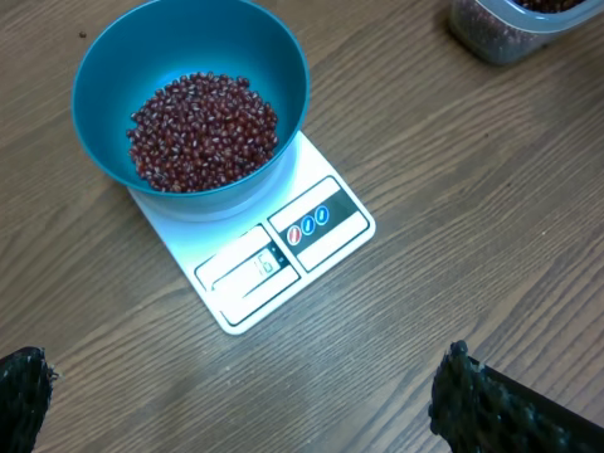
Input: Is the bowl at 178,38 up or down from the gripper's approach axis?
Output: Shift up.
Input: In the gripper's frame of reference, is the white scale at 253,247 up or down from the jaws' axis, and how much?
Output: It's 88 millimetres down in the gripper's frame.
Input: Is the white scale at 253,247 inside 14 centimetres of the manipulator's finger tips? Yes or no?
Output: No
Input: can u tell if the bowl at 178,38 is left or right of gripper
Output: Looks like left.
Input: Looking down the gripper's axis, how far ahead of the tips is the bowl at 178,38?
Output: Looks like 301 millimetres.
